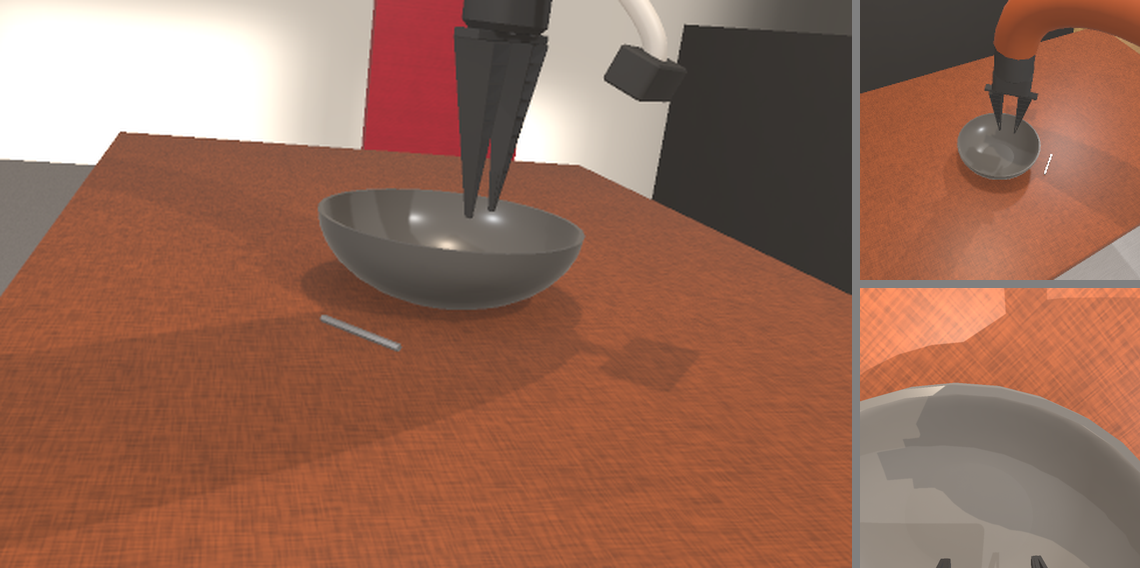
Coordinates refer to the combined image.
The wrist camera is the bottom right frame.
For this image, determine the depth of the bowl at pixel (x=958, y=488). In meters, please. 0.179 m
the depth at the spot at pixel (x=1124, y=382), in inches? 6.4 in
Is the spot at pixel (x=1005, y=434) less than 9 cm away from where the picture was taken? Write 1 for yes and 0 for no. 0
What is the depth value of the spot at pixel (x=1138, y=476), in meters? 0.125 m
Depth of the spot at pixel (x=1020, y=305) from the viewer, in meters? 0.148 m
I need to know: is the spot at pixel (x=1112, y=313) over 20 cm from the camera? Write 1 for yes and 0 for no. 0
